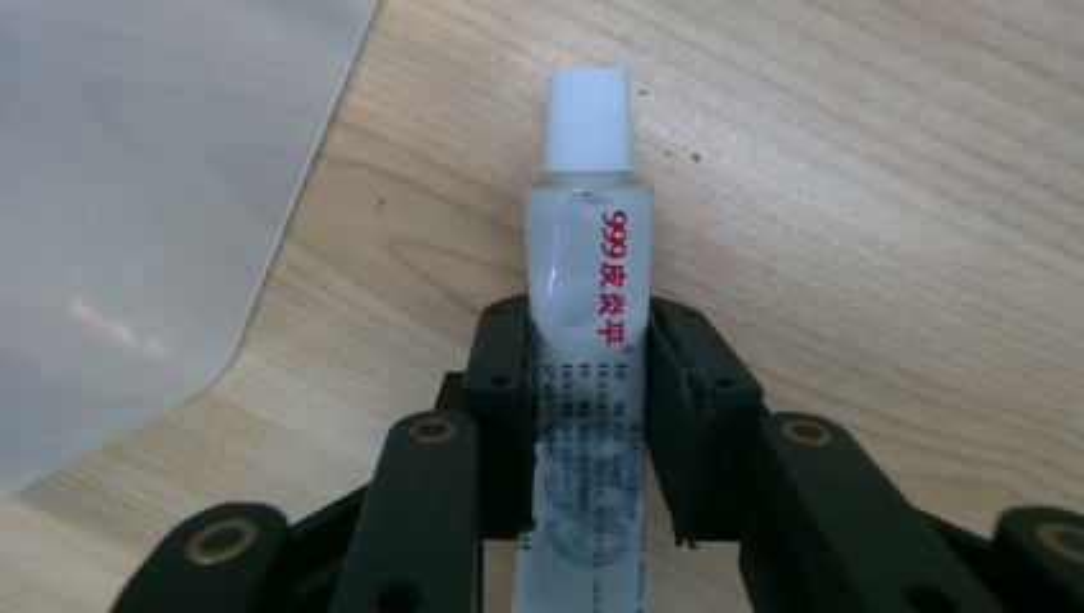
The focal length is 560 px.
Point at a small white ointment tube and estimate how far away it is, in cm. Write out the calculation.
Pixel: (586, 356)
Edges: (535, 339), (645, 341)
Size in pixels = √((645 - 535)² + (341 - 339)²) = 110 px
True size ≈ 1.6 cm
Distance from the camera = focal length · true size / size in pixels = 560 · 1.6 / 110 = 8.1 cm
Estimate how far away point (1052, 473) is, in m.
0.11
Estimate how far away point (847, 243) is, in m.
0.10
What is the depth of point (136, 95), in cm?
10.8
